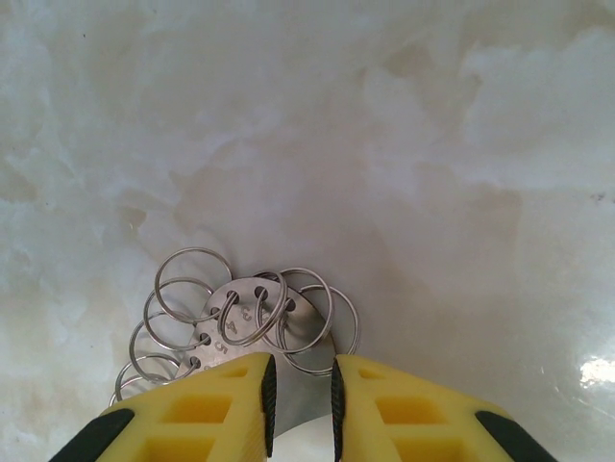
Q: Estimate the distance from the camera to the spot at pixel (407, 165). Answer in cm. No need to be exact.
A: approximately 9 cm
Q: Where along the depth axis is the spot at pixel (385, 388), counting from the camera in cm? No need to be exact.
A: approximately 7 cm
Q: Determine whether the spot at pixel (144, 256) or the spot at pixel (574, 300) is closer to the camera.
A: the spot at pixel (574, 300)
